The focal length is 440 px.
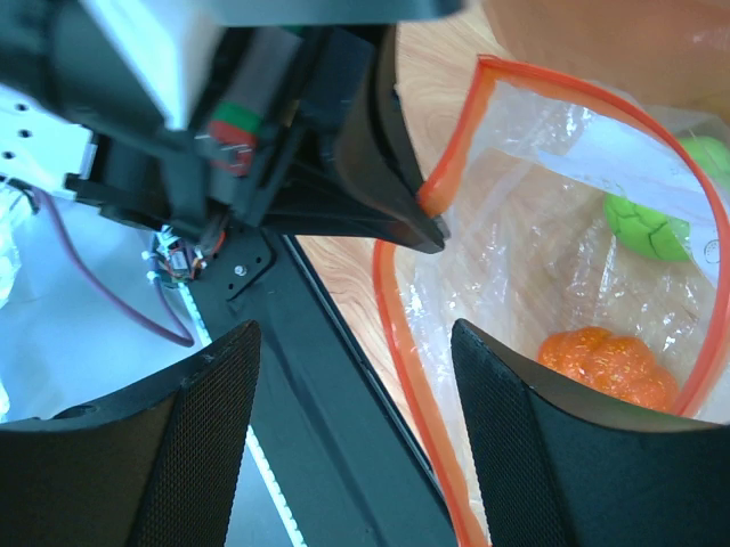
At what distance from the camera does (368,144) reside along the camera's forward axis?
0.116 m

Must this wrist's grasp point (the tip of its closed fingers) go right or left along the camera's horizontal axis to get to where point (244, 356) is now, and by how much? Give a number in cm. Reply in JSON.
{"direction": "left", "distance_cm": 3.2}

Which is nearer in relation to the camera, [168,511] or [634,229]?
[168,511]

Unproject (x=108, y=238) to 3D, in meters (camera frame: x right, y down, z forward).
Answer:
(-0.312, -0.041, 0.545)

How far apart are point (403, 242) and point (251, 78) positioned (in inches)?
4.27

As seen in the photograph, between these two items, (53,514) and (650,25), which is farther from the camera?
(650,25)

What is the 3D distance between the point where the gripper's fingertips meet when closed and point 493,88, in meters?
0.097

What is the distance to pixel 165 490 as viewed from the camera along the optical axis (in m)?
0.076

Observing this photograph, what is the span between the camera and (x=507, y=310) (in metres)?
0.321

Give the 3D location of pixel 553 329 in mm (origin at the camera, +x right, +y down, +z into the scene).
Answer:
(134, 40, 304)

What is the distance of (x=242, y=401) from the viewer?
12.3 cm

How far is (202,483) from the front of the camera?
0.307 ft

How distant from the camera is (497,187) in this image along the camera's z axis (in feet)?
1.110

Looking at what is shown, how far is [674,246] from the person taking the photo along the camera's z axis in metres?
0.244

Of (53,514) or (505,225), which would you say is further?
(505,225)

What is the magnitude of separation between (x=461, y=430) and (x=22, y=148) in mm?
366

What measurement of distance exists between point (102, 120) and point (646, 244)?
0.277 meters

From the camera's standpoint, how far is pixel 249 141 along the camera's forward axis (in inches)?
3.44

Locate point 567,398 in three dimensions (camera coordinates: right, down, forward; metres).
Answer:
(0.038, 0.023, 0.081)

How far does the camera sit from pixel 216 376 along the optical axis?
0.335ft

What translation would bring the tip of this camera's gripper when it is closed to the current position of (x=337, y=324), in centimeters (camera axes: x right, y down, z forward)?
(-1.9, 2.5, 23.3)

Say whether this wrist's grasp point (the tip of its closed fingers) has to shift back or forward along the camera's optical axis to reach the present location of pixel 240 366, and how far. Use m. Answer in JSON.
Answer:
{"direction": "back", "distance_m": 0.027}

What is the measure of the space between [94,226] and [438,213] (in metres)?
0.544

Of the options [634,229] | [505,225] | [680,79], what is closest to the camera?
[680,79]

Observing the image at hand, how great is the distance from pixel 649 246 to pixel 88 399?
57.3cm

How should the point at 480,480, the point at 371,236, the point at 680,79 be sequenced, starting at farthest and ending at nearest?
the point at 680,79 → the point at 371,236 → the point at 480,480

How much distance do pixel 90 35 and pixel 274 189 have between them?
0.053m
